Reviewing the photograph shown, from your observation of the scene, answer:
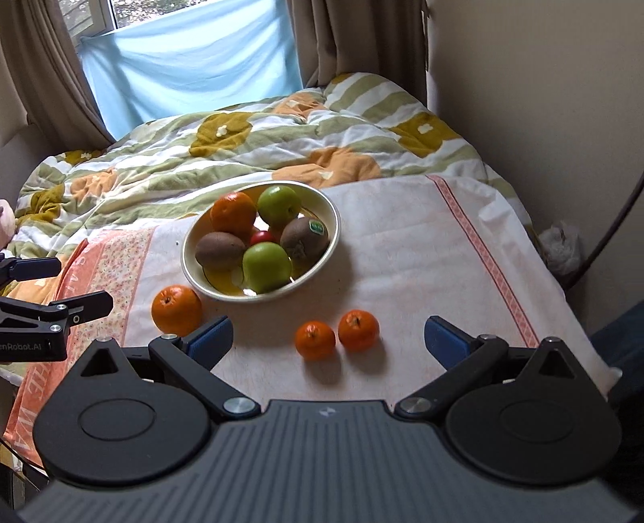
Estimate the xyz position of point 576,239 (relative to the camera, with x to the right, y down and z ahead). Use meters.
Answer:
(0.684, -0.021, 0.608)

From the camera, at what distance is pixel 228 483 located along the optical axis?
0.114 feet

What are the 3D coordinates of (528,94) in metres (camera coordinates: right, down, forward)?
(0.621, -0.468, 0.673)

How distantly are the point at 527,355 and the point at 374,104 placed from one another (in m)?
1.113

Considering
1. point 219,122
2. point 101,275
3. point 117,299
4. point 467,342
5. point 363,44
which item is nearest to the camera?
point 467,342

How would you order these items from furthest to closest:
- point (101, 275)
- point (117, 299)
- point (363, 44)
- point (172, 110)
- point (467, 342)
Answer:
point (172, 110) → point (363, 44) → point (101, 275) → point (117, 299) → point (467, 342)

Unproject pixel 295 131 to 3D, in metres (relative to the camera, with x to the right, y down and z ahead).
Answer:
(-0.093, -0.360, 0.886)

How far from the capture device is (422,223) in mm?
383

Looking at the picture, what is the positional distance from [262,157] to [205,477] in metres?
0.900

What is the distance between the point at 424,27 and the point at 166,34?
1270mm

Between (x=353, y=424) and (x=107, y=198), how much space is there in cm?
111.1

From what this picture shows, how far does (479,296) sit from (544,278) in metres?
0.078

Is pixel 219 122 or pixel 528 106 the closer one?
pixel 528 106

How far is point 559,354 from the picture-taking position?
66 mm

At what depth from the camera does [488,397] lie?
54mm

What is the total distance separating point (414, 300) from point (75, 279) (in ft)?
1.719

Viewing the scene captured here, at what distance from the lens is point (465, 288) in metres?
0.307

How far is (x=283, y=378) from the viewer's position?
0.862ft

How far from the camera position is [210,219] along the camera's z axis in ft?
1.289

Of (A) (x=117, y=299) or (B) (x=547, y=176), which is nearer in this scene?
(A) (x=117, y=299)

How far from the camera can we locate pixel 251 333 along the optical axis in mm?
300

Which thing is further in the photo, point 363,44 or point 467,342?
point 363,44

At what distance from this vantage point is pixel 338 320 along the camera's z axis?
30.1 cm
